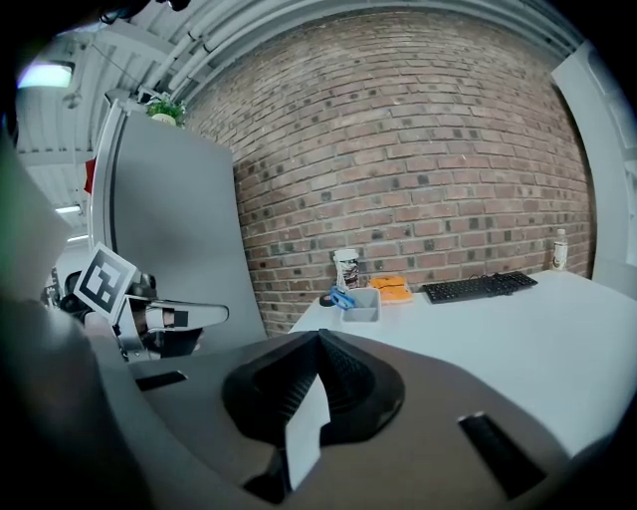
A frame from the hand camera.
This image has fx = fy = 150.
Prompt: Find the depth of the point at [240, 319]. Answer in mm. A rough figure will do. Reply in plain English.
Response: Depth: 594 millimeters.

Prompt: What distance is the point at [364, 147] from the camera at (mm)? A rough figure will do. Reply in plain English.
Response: That's 478 millimeters.

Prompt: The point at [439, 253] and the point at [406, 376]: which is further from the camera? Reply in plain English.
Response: The point at [439, 253], I'd say.

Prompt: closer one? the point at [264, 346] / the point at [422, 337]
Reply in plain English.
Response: Going with the point at [264, 346].

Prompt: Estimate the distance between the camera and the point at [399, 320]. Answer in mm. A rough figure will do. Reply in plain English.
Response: It's roughly 369 millimeters from the lens.

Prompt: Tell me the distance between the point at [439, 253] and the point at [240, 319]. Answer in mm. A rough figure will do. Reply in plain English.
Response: That's roughly 848 millimeters.

